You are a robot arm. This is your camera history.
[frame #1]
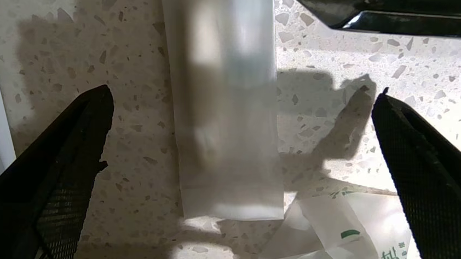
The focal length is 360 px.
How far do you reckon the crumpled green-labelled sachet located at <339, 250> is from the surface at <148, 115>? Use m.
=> Approximately 0.088 m.
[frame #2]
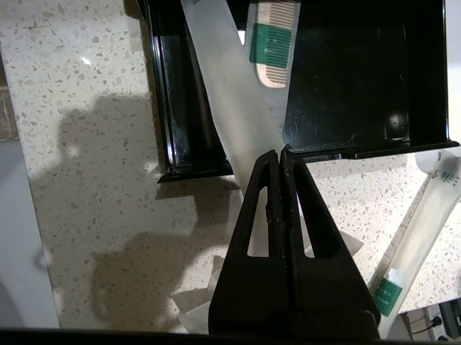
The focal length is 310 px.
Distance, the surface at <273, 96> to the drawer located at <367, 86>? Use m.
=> Around 0.082 m.
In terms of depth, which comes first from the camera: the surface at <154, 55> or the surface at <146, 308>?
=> That's the surface at <154, 55>.
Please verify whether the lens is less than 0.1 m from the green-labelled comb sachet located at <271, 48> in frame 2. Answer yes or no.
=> No.
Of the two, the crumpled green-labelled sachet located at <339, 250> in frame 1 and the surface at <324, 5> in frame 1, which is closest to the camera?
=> That would be the surface at <324, 5> in frame 1.
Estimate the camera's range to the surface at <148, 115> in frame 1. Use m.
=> It's 0.134 m away.
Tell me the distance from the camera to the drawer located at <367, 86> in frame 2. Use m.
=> It's about 0.248 m away.
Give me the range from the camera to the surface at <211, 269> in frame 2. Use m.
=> Its depth is about 0.256 m.
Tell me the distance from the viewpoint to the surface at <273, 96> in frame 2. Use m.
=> That's 0.233 m.
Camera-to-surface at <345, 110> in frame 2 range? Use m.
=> Maybe 0.247 m.
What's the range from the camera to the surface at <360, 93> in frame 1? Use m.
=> 0.136 m.
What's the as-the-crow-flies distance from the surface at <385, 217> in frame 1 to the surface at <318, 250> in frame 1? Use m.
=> My estimate is 0.033 m.
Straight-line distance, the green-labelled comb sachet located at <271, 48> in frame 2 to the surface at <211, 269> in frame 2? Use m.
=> About 0.178 m, straight-line.
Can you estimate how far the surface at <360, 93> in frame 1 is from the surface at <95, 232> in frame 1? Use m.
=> approx 0.128 m
